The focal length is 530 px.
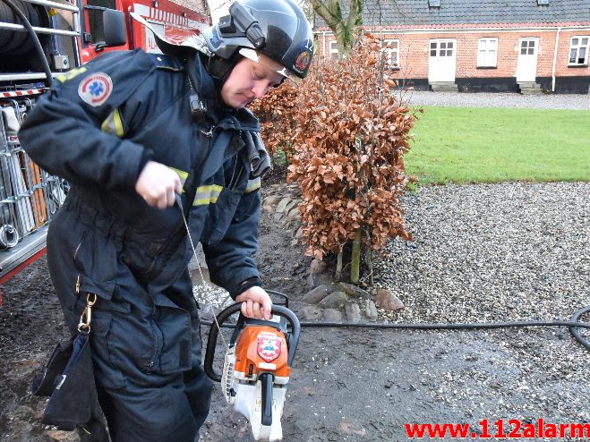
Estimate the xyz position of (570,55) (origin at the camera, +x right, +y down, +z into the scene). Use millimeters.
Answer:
(14705, -8855, 28243)

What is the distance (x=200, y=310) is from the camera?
169 inches

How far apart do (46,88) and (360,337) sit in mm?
3135

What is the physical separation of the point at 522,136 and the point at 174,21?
28.0 feet

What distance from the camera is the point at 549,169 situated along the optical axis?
355 inches

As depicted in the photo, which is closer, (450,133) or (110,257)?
(110,257)

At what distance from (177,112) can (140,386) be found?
0.97 m

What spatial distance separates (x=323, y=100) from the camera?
17.7 ft

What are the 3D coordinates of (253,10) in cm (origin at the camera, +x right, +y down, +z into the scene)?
(-14, -72, 182)

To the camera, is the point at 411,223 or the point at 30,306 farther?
the point at 411,223

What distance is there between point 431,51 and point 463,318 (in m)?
27.6

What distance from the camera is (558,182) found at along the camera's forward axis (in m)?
8.23

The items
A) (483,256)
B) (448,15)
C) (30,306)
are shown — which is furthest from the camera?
(448,15)

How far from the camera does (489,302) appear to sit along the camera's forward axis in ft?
14.4

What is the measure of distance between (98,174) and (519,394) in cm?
283

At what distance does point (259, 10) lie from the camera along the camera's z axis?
5.95ft

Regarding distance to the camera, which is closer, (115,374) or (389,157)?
(115,374)

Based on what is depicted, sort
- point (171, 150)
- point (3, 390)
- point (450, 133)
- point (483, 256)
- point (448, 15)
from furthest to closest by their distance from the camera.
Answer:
point (448, 15), point (450, 133), point (483, 256), point (3, 390), point (171, 150)

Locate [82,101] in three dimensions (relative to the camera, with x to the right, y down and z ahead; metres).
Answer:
(-0.64, -0.36, 1.60)

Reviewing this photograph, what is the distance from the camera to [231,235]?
226cm

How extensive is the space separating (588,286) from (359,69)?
9.16 ft

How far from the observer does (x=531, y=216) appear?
21.4 feet

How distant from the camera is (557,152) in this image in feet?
35.0
